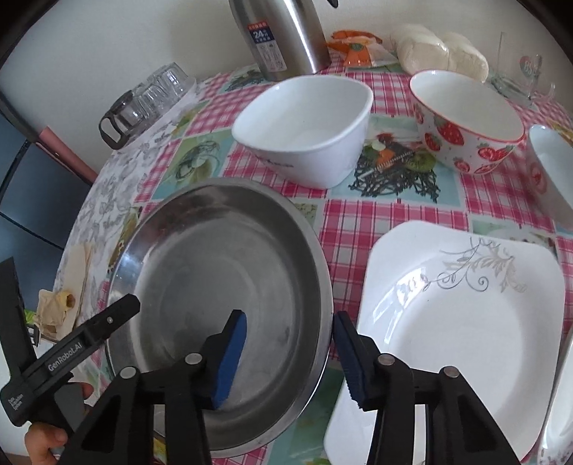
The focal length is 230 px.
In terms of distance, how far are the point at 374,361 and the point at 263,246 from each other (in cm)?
13.1

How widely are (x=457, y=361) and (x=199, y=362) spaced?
0.492 ft

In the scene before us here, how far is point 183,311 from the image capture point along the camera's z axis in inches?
7.30

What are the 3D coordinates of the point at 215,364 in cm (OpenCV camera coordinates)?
(-2.7, 4.8, 7.1)

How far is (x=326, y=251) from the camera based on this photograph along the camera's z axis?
0.170 m

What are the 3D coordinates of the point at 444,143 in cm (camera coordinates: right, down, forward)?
(12.3, -7.4, 14.0)

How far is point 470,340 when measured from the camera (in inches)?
3.98

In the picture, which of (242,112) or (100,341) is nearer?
(100,341)

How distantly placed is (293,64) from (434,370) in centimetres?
41.1

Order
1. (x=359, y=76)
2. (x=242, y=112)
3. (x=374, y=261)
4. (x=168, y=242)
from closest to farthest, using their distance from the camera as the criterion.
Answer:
(x=374, y=261) < (x=242, y=112) < (x=168, y=242) < (x=359, y=76)

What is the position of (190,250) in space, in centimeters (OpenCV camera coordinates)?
(-9.6, 1.6, 21.4)

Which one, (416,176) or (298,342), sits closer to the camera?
(298,342)

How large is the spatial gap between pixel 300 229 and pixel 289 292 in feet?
0.161

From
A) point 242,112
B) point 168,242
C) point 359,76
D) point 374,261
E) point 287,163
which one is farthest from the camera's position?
point 359,76

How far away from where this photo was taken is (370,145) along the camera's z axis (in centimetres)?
20.3

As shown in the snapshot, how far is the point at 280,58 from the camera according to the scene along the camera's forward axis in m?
0.283

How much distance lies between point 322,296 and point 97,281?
1.125ft

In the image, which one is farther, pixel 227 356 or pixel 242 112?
pixel 242 112

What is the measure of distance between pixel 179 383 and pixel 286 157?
14.2cm

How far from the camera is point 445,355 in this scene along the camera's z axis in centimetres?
10.4

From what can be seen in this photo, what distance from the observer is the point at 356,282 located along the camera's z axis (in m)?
0.153

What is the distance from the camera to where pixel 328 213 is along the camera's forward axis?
0.184m

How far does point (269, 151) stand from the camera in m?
0.149
